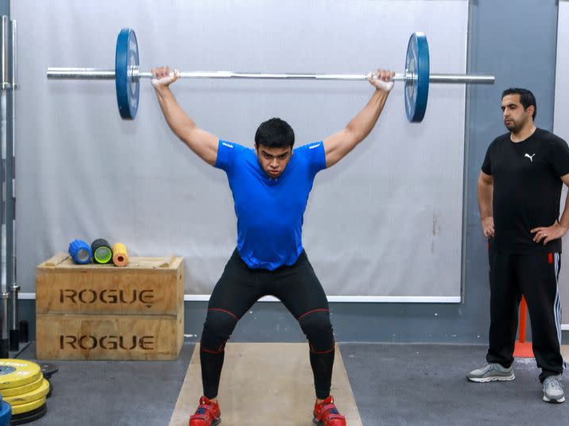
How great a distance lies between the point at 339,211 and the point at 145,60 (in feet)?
4.22

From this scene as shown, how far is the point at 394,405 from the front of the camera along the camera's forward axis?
3308 millimetres

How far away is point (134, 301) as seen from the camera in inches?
152

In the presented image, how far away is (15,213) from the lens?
4.02 m

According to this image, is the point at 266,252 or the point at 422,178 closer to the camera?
the point at 266,252

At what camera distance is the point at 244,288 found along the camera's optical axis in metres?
2.94

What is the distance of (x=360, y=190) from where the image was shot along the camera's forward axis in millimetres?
4225

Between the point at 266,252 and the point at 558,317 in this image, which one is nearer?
the point at 266,252

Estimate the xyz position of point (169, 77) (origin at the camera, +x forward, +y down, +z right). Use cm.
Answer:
(297, -51, -43)

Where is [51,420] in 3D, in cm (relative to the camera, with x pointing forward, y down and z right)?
(307, 81, -90)

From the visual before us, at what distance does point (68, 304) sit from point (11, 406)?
1014 mm

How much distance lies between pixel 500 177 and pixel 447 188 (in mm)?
756

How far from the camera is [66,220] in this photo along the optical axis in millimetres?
4168

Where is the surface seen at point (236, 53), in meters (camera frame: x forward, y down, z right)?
(4.11, -0.83, -0.25)

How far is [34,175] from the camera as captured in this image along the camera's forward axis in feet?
13.6

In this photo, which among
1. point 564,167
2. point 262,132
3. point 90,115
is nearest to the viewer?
point 262,132

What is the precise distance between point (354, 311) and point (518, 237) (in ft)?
3.80

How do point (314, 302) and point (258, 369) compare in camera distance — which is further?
point (258, 369)

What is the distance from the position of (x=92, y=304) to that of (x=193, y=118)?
109 cm

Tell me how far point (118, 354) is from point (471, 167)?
2.07m

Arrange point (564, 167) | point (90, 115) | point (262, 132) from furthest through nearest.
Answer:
point (90, 115)
point (564, 167)
point (262, 132)

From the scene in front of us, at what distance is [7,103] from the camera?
3.97 meters

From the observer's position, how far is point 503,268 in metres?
3.51
